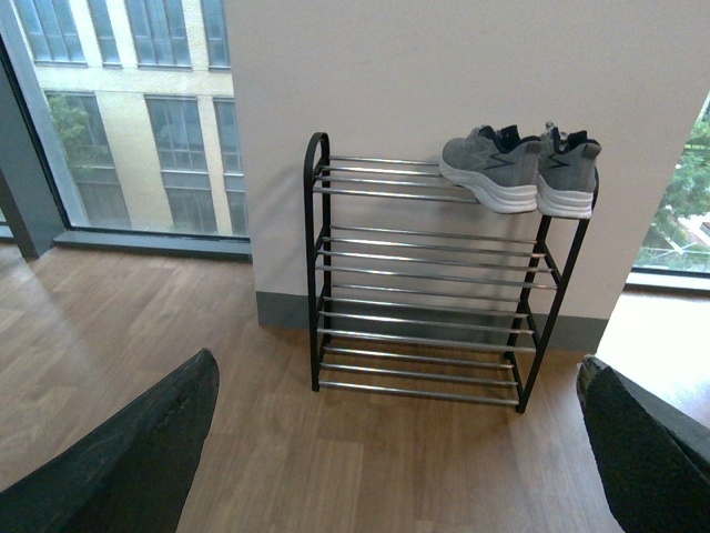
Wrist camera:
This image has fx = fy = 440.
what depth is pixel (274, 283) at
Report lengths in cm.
110.6 cm
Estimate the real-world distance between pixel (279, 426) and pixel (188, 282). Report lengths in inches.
25.5 in
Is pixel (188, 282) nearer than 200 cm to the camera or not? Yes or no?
yes
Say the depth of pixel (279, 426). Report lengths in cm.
90.7 cm
